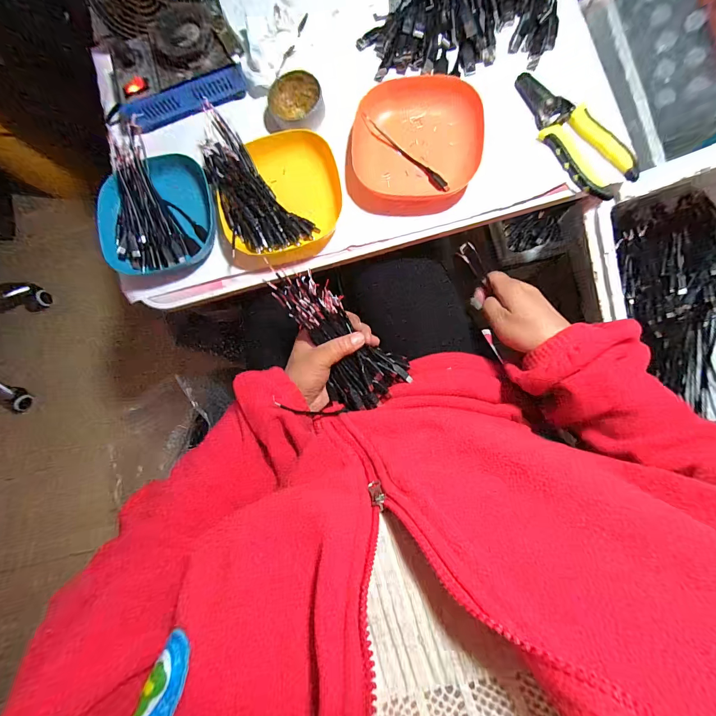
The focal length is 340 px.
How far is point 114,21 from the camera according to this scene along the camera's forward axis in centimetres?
41.4

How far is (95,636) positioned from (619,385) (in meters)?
0.418

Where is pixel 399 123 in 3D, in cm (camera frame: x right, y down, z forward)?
(4.7, -27.0, 39.1)

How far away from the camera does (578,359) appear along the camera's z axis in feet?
0.990

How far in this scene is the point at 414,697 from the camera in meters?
0.157

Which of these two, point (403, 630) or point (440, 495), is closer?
point (403, 630)

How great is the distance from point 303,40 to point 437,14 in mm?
167

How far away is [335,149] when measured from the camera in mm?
406

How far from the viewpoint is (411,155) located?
1.289 feet

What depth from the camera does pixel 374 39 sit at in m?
0.414

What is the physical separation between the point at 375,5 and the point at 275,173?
0.815 feet

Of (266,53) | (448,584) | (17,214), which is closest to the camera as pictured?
(448,584)

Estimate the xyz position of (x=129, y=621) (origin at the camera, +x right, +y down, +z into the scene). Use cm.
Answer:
(-14.5, 16.8, 21.7)

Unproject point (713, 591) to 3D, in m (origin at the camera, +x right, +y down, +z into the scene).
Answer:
(0.152, 0.100, 0.146)

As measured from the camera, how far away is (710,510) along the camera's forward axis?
18.4cm

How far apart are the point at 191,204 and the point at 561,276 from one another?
24.05 inches

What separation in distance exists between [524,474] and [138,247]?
0.465 metres

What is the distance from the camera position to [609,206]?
0.388m

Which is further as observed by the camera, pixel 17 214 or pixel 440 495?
pixel 17 214

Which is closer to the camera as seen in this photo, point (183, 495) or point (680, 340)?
point (183, 495)

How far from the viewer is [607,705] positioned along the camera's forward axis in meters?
0.114

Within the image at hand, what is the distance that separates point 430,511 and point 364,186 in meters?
0.347

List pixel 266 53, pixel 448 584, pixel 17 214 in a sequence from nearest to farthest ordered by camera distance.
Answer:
pixel 448 584
pixel 266 53
pixel 17 214
